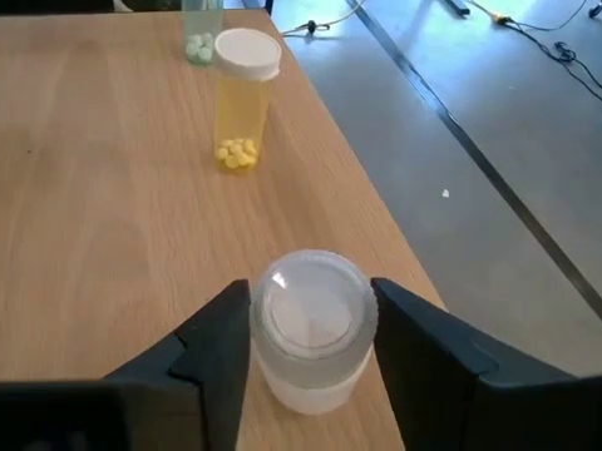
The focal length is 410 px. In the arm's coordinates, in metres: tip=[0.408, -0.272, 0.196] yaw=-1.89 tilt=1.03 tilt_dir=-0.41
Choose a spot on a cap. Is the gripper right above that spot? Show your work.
Cap: at (309, 301)
Where the gripper would land: (316, 295)
Gap right in the picture ≈ -0.003 m
Gap up in the picture ≈ -0.005 m
Picture right, in the arm's axes = (cos(yaw), sin(yaw)) = (cos(-1.89), sin(-1.89)) = (-0.314, -0.949)
Picture up, in the arm's axes = (-sin(yaw), cos(yaw)) = (0.949, -0.314)
Move = gap right · picture right + gap up · picture up = -0.003 · (-0.314, -0.949) + (-0.005) · (0.949, -0.314) = (-0.004, 0.004) m
Target = tip + move = (0.408, -0.272) + (-0.004, 0.004) = (0.404, -0.268) m
Distance to move = √((-0.004)² + 0.004²) = 0.006 m
Lined up (within 0.02 m)? 0.006 < 0.02, so yes
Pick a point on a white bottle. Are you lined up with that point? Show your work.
White bottle: at (314, 332)
Where the gripper would land: (316, 295)
Gap right in the picture ≈ -0.002 m
Gap up in the picture ≈ -0.012 m
Picture right, in the arm's axes = (cos(yaw), sin(yaw)) = (cos(-1.89), sin(-1.89)) = (-0.314, -0.949)
Picture up, in the arm's axes = (-sin(yaw), cos(yaw)) = (0.949, -0.314)
Move = gap right · picture right + gap up · picture up = -0.002 · (-0.314, -0.949) + (-0.012) · (0.949, -0.314) = (-0.011, 0.006) m
Target = tip + move = (0.408, -0.272) + (-0.011, 0.006) = (0.397, -0.266) m
Distance to move = √((-0.011)² + 0.006²) = 0.013 m
Lined up (within 0.02 m)? 0.013 < 0.02, so yes
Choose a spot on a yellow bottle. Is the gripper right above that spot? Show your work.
Yellow bottle: at (242, 102)
Where the gripper would land: (316, 295)
Gap right in the picture ≈ -0.025 m
Gap up in the picture ≈ 0.092 m
Picture right, in the arm's axes = (cos(yaw), sin(yaw)) = (cos(-1.89), sin(-1.89)) = (-0.314, -0.949)
Picture up, in the arm's axes = (-sin(yaw), cos(yaw)) = (0.949, -0.314)
Move = gap right · picture right + gap up · picture up = -0.025 · (-0.314, -0.949) + 0.092 · (0.949, -0.314) = (0.095, -0.005) m
Target = tip + move = (0.408, -0.272) + (0.095, -0.005) = (0.503, -0.277) m
Distance to move = √(0.095² + (-0.005)²) = 0.095 m
Lined up (within 0.02 m)? 0.095 ≥ 0.02, so no
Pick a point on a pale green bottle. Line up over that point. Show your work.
Pale green bottle: at (201, 29)
Where the gripper would land: (316, 295)
Gap right in the picture ≈ -0.053 m
Gap up in the picture ≈ 0.184 m
Picture right, in the arm's axes = (cos(yaw), sin(yaw)) = (cos(-1.89), sin(-1.89)) = (-0.314, -0.949)
Picture up, in the arm's axes = (-sin(yaw), cos(yaw)) = (0.949, -0.314)
Move = gap right · picture right + gap up · picture up = -0.053 · (-0.314, -0.949) + 0.184 · (0.949, -0.314) = (0.191, -0.007) m
Target = tip + move = (0.408, -0.272) + (0.191, -0.007) = (0.599, -0.279) m
Distance to move = √(0.191² + (-0.007)²) = 0.191 m
Lined up already (within 0.02 m)? 0.191 ≥ 0.02, so no
